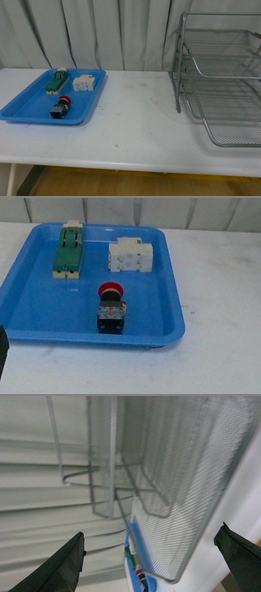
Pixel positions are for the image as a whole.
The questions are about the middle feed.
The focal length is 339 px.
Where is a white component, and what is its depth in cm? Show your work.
Position in the image: (131, 255)
Opposite edges: (109, 254), (153, 254)
Apparent span = 153 - 109 = 44 px
Actual span: about 7.6 cm
Depth = focal length * actual span / apparent span = 339 * 7.6 / 44 = 58.6 cm
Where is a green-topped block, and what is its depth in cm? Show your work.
Position in the image: (68, 250)
Opposite edges: (57, 248), (82, 251)
Apparent span = sqrt((82 - 57)^2 + (251 - 248)^2) = 25 px
Actual span: about 4.5 cm
Depth = focal length * actual span / apparent span = 339 * 4.5 / 25 = 61.0 cm
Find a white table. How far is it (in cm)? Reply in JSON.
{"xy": [243, 330], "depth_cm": 48.7}
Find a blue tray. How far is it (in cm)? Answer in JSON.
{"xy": [40, 301], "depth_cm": 53.1}
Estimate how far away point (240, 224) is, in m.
0.725
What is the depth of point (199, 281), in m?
0.592
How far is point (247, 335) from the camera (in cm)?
47.9
